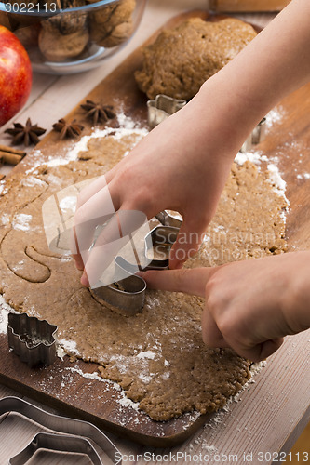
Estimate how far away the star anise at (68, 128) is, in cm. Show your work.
Edge pixels: (52, 127), (83, 127)
Actual size parallel to the image plane ≈ 2.3 cm
Apparent size = 83 − 52 = 31 px
Focal length ≈ 1280 px
Depth = focal length × actual size / apparent size = 1280 × 2.3 / 31 = 95.0 cm
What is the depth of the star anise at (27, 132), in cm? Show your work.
Edge pixels: (13, 124), (38, 142)
Actual size parallel to the image plane ≈ 2.3 cm
Apparent size = √((38 − 13)² + (142 − 124)²) = 31 px
Depth = focal length × actual size / apparent size = 1280 × 2.3 / 31 = 95.0 cm
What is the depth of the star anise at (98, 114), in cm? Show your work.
Edge pixels: (83, 112), (115, 113)
Actual size parallel to the image plane ≈ 2.3 cm
Apparent size = √((115 − 83)² + (113 − 112)²) = 32 px
Depth = focal length × actual size / apparent size = 1280 × 2.3 / 32 = 92.0 cm
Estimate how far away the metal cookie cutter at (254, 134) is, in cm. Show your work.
Edge pixels: (266, 118), (241, 152)
Actual size parallel to the image plane ≈ 3.1 cm
Apparent size = √((266 − 241)² + (152 − 118)²) = 42 px
Depth = focal length × actual size / apparent size = 1280 × 3.1 / 42 = 94.5 cm
